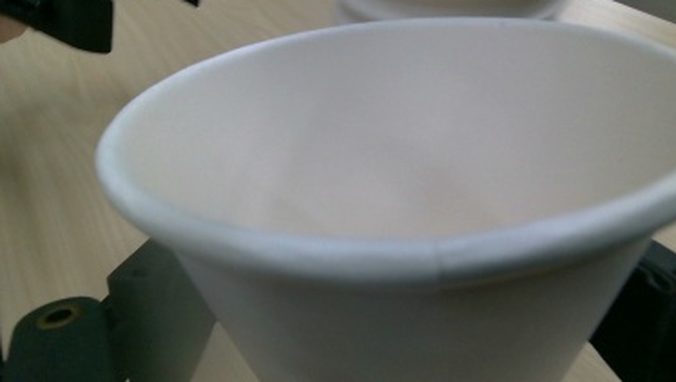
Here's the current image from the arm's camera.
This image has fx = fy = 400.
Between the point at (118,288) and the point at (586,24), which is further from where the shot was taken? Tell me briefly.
The point at (586,24).
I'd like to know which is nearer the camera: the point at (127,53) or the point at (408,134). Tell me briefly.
The point at (408,134).
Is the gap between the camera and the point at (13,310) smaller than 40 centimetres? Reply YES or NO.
YES
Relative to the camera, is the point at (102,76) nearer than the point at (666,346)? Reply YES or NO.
NO
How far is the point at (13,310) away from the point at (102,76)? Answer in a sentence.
It comes to 21.0 centimetres.
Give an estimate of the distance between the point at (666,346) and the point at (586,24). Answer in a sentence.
My estimate is 44.0 centimetres.
